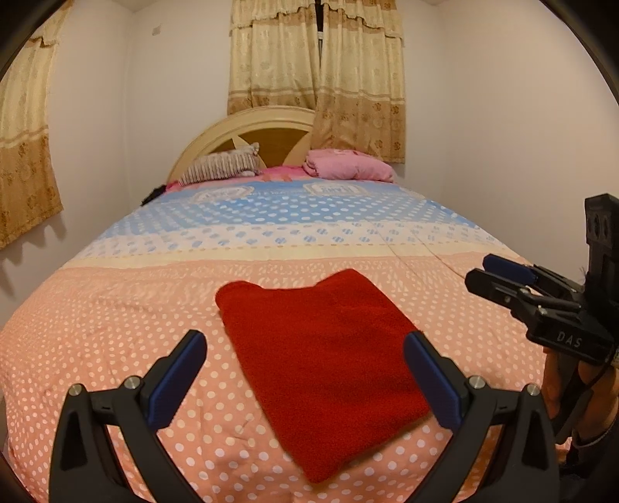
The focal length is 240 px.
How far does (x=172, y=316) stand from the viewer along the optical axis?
0.336 meters

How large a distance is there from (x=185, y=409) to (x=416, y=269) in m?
0.491

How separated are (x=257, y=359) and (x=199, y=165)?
1691 millimetres

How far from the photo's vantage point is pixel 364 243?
0.590 metres

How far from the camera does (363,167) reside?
1407mm

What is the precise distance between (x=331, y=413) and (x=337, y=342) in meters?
0.081

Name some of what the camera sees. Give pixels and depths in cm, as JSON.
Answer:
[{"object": "bed", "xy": [116, 310], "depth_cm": 33.2}, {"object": "headboard", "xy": [271, 127], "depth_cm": 165.4}, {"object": "striped pillow", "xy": [221, 166], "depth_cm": 152.6}]

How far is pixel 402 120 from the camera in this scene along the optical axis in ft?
5.461

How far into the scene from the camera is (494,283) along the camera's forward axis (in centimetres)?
11.8

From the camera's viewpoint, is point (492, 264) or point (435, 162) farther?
point (435, 162)

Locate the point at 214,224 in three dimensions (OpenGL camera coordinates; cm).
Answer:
(-27.0, 12.2, -68.3)

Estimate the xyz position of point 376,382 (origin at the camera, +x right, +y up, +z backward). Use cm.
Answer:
(6.9, -11.0, -19.4)

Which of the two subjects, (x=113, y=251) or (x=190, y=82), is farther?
(x=190, y=82)

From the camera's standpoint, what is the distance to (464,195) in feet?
5.468

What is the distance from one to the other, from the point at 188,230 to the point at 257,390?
59.6cm

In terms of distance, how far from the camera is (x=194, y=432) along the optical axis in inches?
7.08

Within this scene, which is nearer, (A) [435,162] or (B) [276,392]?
(B) [276,392]

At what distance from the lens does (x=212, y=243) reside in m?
0.575
